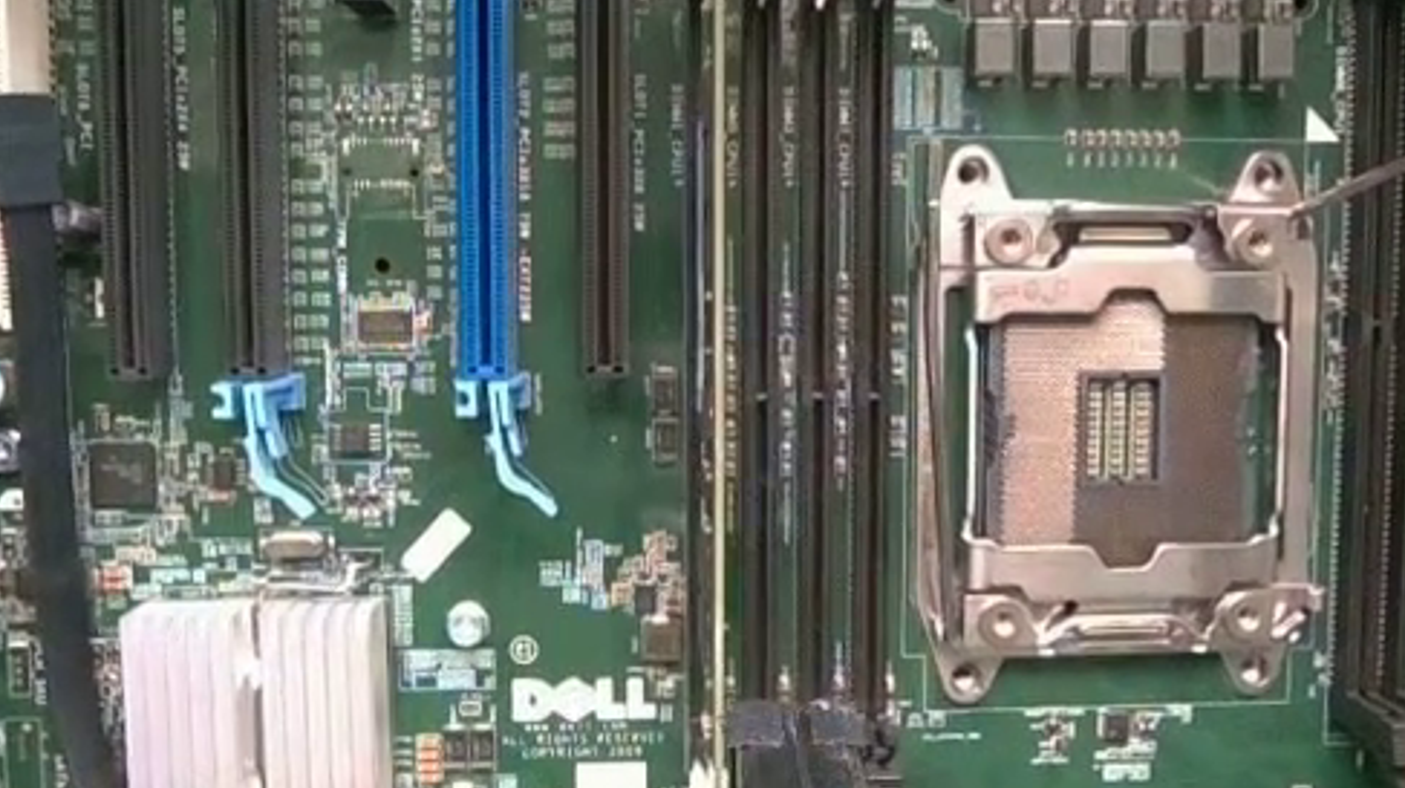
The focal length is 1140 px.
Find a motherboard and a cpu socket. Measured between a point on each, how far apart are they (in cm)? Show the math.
Motherboard: at (699, 125), depth ≈ 18.9 cm
Cpu socket: at (1115, 376), depth ≈ 20.9 cm
Offset across the image ≈ 8.7 cm
Depth offset = 20.9 - 18.9 = 2.0 cm
Straight-line distance = √(offset across the image² + depth offset²) = √(8.7² + 2.0²) = 8.9 cm
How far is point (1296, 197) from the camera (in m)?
0.211
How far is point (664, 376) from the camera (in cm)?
20.7
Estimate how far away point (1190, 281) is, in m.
0.206
